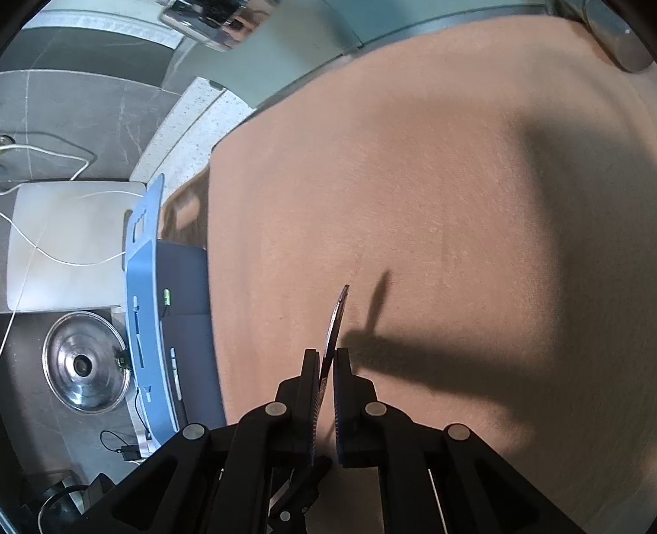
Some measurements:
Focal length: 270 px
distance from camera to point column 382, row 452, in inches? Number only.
2.4
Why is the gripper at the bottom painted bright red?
It isn't red; the gripper is black.
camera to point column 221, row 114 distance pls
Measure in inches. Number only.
11.8
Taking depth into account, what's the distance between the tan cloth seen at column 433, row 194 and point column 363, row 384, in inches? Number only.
3.4
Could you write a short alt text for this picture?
A black gripper holds a thin metal tool over a broad tan surface, with a blue plastic container and a round metal lid off to the left.
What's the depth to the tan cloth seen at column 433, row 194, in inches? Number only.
4.4
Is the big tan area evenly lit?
No, dark shadows fall across it.
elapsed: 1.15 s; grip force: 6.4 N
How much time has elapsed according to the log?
1.15 s
